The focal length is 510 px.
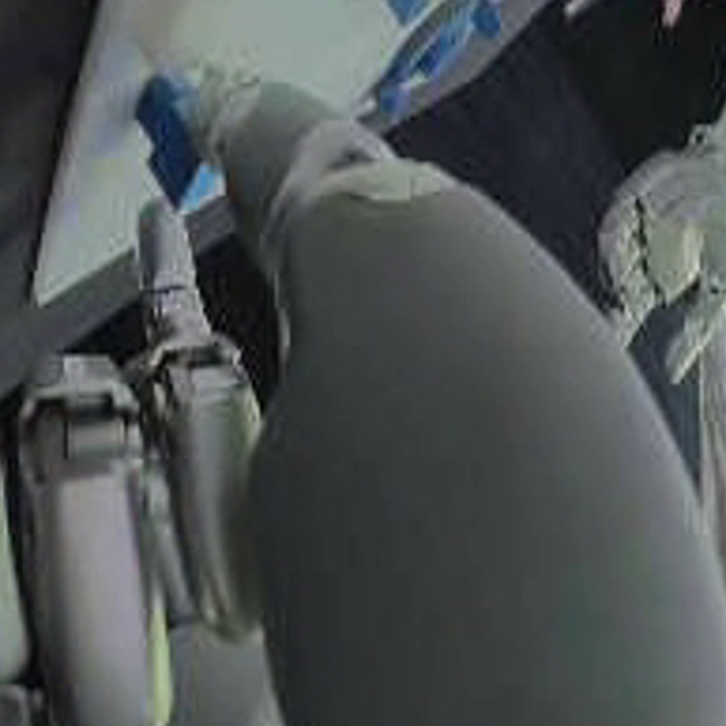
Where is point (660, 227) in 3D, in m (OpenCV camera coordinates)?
(0.233, -0.079, 0.357)

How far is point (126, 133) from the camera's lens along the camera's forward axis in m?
0.122

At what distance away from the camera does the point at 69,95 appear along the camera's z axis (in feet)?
0.328

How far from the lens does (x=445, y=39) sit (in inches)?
10.32

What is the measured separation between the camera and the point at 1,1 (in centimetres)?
6.3

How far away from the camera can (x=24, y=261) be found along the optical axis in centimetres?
14.5

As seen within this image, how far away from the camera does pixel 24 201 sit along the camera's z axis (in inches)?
4.66

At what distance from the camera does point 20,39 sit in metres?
0.074

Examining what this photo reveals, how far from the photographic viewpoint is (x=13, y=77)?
8.0 cm

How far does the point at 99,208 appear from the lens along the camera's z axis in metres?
0.147
